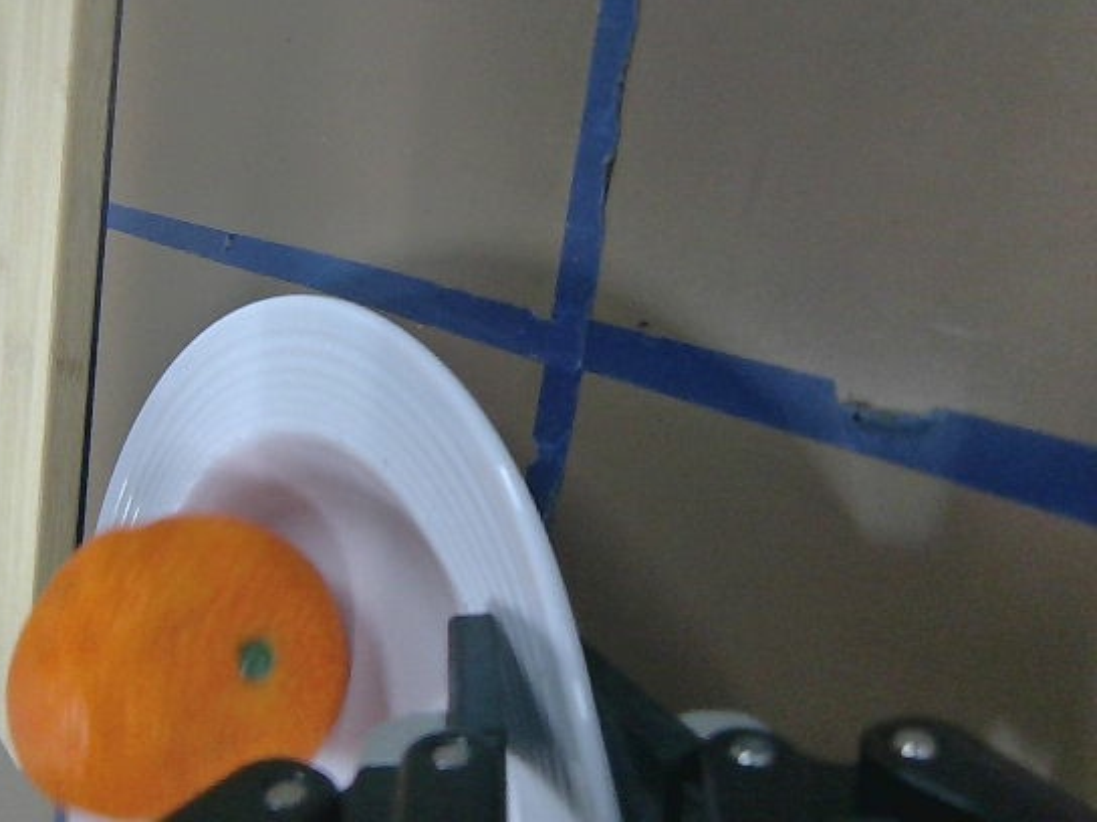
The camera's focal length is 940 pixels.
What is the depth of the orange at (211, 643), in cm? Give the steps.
Real span ≈ 7.3 cm
Endpoints: (10, 722), (331, 596)
Span in pixels = √((331 - 10)² + (722 - 596)²) = 345 px
Distance = focal length · real span / span in pixels = 940 · 7.3 / 345 = 19.9 cm
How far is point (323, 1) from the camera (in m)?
0.24
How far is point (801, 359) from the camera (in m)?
0.15
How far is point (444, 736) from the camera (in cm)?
11.6
